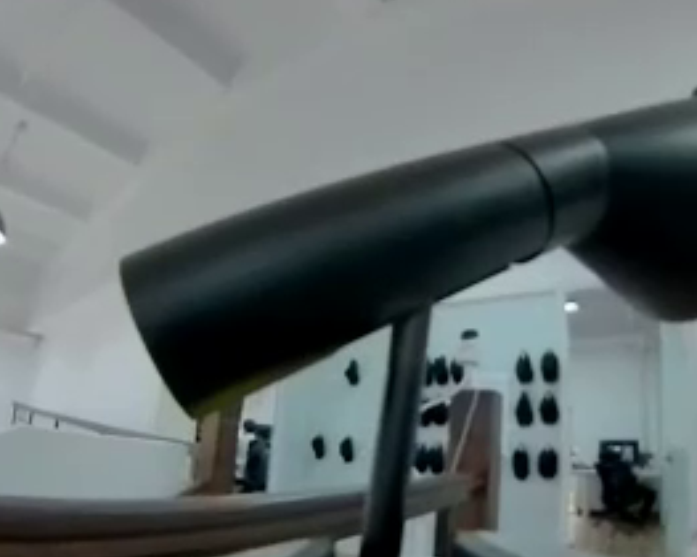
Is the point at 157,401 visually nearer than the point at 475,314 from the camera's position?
Yes

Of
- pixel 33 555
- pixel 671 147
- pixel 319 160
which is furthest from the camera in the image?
pixel 319 160

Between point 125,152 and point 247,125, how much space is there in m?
2.08

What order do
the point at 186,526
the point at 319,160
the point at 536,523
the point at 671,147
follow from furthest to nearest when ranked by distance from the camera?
1. the point at 536,523
2. the point at 319,160
3. the point at 186,526
4. the point at 671,147

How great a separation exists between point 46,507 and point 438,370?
3.42 m

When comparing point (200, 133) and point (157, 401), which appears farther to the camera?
point (200, 133)

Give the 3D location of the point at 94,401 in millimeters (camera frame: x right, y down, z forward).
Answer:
(-2576, 1155, 3568)

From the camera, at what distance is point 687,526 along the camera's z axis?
194.4cm

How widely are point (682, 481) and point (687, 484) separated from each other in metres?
0.19

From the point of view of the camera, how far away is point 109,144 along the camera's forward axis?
3.97 meters

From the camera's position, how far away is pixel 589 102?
51.17 inches

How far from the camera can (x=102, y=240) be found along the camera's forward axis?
436.9cm

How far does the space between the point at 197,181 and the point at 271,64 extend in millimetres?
1145

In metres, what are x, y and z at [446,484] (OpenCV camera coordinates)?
(0.242, 0.512, 0.895)

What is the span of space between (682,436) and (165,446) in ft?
12.19

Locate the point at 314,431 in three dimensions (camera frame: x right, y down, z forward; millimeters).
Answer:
(-376, 1580, 3968)

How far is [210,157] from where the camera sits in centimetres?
310.8

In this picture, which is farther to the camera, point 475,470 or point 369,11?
point 369,11

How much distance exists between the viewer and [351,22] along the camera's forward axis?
2.65m

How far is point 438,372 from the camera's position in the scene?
3439 millimetres

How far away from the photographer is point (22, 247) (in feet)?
18.10

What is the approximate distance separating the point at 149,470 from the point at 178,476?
0.17 meters

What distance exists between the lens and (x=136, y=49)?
3023 mm
